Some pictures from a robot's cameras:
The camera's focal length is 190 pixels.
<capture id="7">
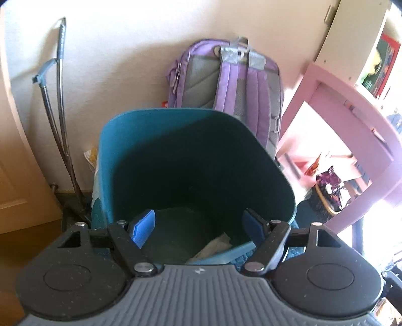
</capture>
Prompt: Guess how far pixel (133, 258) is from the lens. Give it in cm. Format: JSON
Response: {"value_cm": 6}

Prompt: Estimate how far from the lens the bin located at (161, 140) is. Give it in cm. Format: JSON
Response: {"value_cm": 32}

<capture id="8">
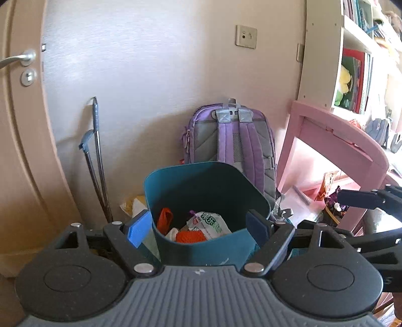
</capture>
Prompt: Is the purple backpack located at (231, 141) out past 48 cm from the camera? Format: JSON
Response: {"value": true}

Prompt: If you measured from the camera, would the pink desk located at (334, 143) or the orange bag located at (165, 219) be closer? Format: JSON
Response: {"value": "orange bag"}

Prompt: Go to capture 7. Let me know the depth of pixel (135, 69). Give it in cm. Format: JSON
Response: {"value_cm": 44}

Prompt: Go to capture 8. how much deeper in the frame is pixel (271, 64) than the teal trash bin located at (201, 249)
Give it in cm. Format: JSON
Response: {"value_cm": 35}

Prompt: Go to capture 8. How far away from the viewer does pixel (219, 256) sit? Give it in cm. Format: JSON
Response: {"value_cm": 31}

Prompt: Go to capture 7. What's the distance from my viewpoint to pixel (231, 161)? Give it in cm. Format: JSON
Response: {"value_cm": 33}

